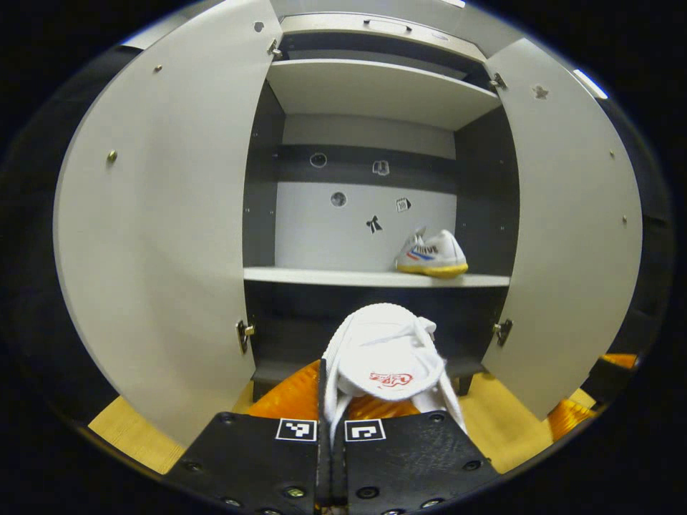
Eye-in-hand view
Find the distance between the surface at column 401, row 122 and the surface at column 388, row 270.
A: 283 mm B: 456 mm
B

Depth to the surface at column 301, row 166, please.
A: 982 mm B: 1827 mm C: 528 mm
C

does the surface at column 345, row 199 sit closer to the lens than the surface at column 477, row 234 does
A: Yes B: No
B

how far is it the surface at column 345, row 199 to the surface at column 477, row 234
A: 71 mm B: 154 mm C: 332 mm D: 719 mm
C

I want to know how far the surface at column 323, row 331 is from the camera.
A: 2171 mm B: 1026 mm C: 485 mm
C

Need depth of the surface at column 193, row 197 from the camera.
A: 104 mm B: 176 mm
B

